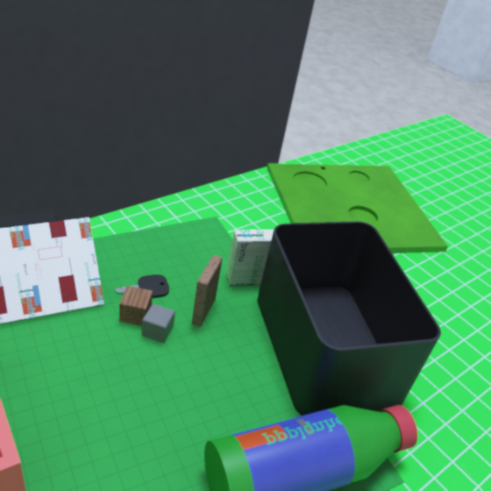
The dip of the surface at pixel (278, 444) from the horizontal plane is 1 deg.
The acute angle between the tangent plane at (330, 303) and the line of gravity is 90 deg.
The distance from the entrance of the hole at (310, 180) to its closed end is 0.3cm.
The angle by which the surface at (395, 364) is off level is 90 deg.
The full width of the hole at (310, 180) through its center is 4.1cm.
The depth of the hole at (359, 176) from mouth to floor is 0.3cm.
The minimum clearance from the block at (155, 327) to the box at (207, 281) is 1.5cm.
